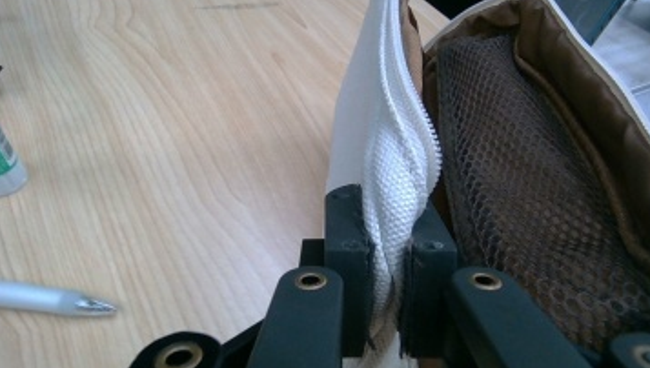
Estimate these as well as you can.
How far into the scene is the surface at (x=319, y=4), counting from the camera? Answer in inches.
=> Approx. 17.5 in.
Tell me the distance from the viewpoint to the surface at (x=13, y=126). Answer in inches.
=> Approx. 10.2 in.
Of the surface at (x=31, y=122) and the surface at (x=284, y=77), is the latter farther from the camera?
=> Yes.
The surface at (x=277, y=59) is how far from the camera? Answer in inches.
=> Approx. 14.1 in.
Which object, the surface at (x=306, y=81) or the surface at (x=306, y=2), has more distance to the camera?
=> The surface at (x=306, y=2).
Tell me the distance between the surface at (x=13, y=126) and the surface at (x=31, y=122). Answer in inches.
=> Approx. 0.4 in.
